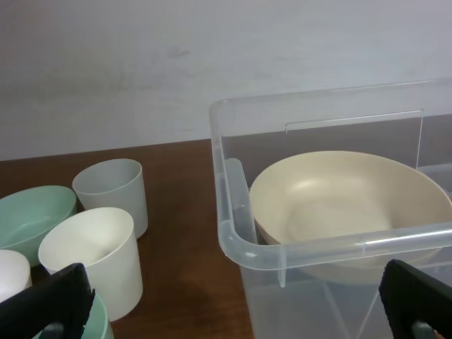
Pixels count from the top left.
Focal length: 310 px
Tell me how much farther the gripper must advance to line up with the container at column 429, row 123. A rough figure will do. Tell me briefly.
338 mm ahead.
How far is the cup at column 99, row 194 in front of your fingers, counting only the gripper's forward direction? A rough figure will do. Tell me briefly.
Estimated 204 mm.
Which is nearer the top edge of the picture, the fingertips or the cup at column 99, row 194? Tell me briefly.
The cup at column 99, row 194 is nearer the top of the picture than the fingertips.
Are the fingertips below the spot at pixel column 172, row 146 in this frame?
Yes.
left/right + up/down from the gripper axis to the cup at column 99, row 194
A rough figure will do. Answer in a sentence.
You'd move 146 mm left and 91 mm down.
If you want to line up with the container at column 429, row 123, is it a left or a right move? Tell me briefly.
Hmm, right.
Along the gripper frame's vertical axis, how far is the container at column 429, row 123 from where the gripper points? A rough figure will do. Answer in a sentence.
Go 56 mm down.
